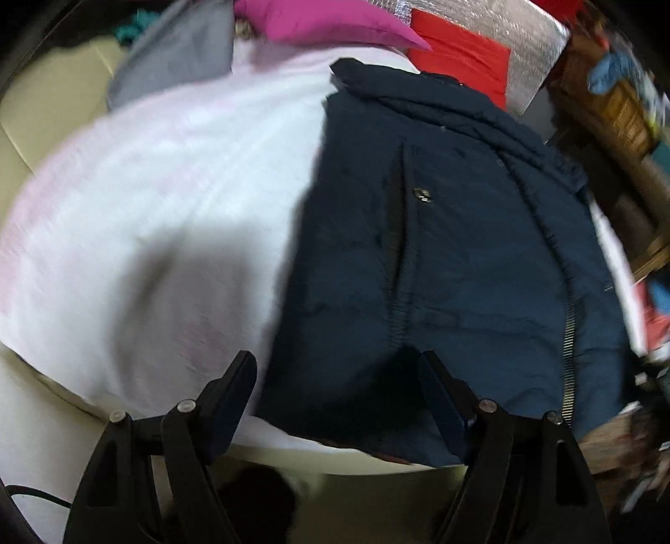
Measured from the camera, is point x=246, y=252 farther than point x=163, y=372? yes
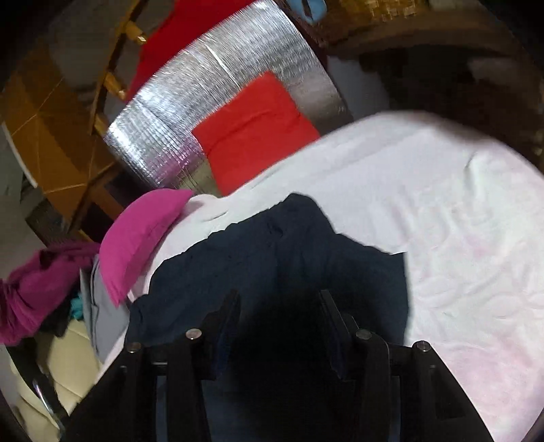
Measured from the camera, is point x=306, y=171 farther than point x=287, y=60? no
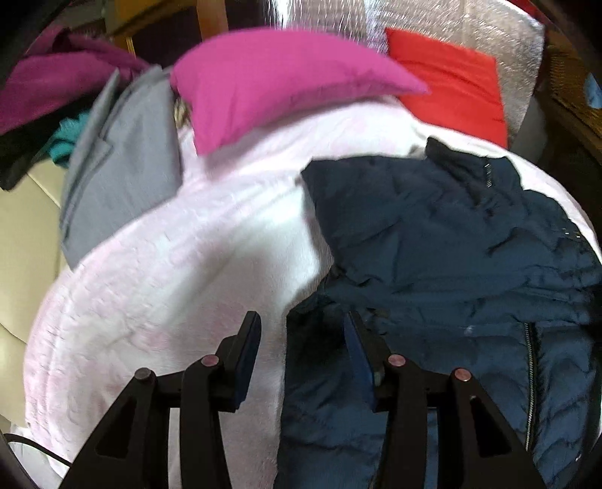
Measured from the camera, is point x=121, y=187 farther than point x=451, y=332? yes
